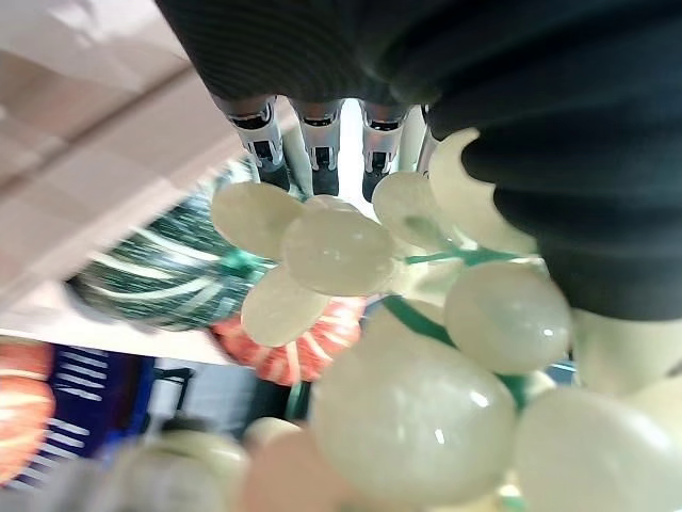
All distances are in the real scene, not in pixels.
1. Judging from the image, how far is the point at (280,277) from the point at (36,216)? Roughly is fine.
The estimated distance from the point at (36,216) to the point at (280,277) is 18 centimeters.
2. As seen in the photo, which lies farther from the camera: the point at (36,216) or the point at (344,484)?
Between the point at (36,216) and the point at (344,484), the object deeper in the scene is the point at (36,216).
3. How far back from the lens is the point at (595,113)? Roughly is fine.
The photo places the point at (595,113) at a depth of 4 centimeters.
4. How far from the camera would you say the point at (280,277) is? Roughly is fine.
Looking through the camera, the point at (280,277) is about 11 centimeters away.
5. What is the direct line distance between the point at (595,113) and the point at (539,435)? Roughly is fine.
The Euclidean distance from the point at (595,113) to the point at (539,435) measures 6 centimeters.
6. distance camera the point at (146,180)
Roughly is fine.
The photo places the point at (146,180) at a depth of 19 centimeters.
